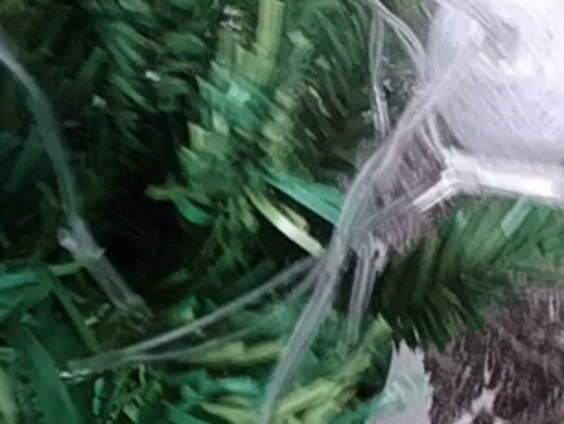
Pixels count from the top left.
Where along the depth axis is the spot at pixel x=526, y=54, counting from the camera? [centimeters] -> 12 cm.
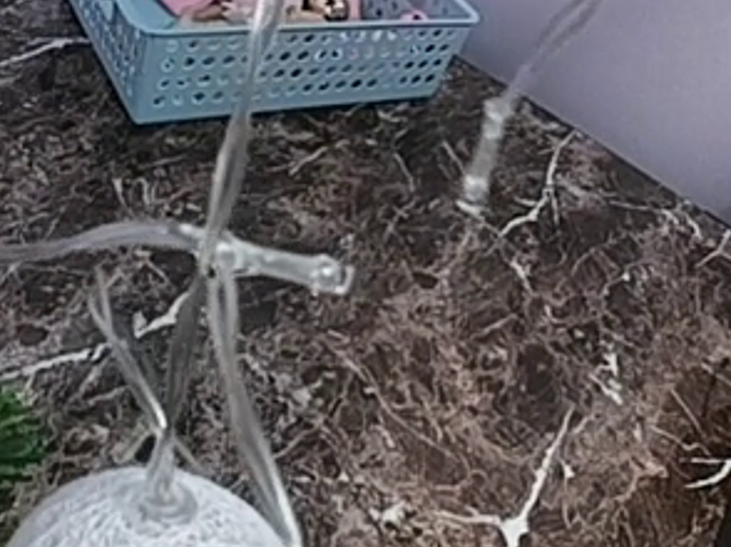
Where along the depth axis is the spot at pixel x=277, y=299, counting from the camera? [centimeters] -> 49 cm.
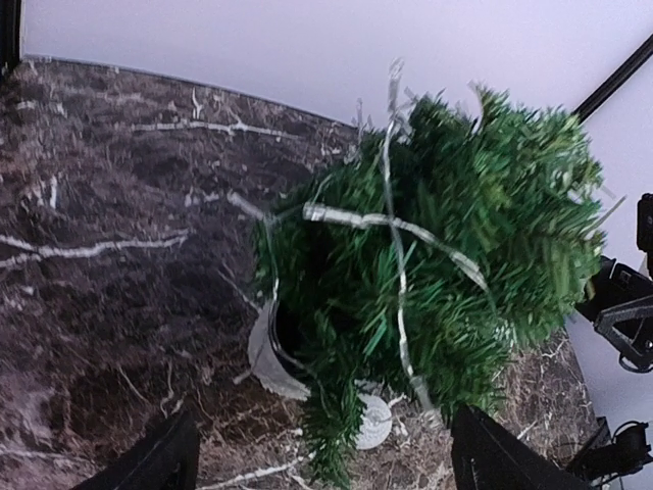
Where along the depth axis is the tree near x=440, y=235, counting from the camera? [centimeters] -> 13 cm.
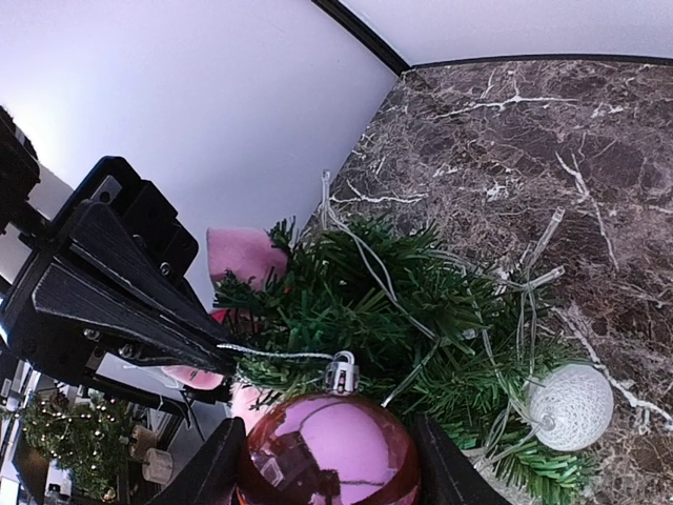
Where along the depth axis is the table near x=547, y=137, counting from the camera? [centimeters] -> 38 cm.
